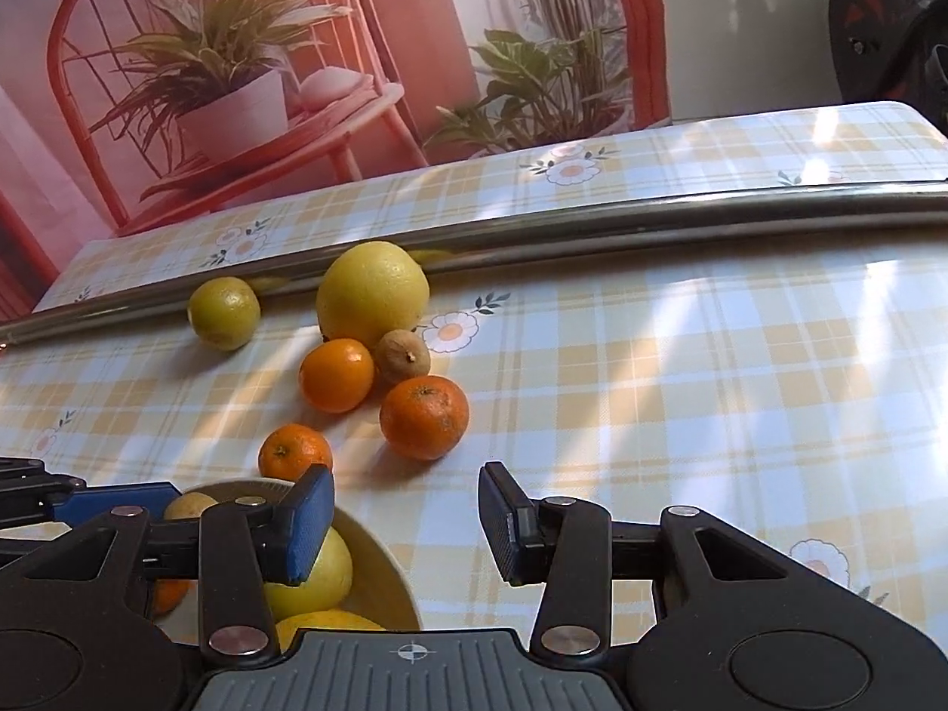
Looking at this photo, which side of the brown kiwi-like fruit @ <400, 355> holds the long steel tube, right or left?
(A) left
(B) right
Answer: (B)
Which way would you flick the brown kiwi-like fruit @ <400, 355>, right or left from the camera's view, to widen its gap to the long steel tube?
(A) left
(B) right
Answer: (A)
If the camera's far clipping plane were pulled steadily inward, which of the brown kiwi-like fruit @ <400, 355> or the yellow lemon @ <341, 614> would get clipped first?
(A) the brown kiwi-like fruit
(B) the yellow lemon
Answer: (A)
Suppose the lens is sharp at the distance of the brown kiwi-like fruit @ <400, 355>. Is the yellow lemon blurry from being in front of the focus or behind the focus?
(A) behind the focus
(B) in front of the focus
Answer: (B)
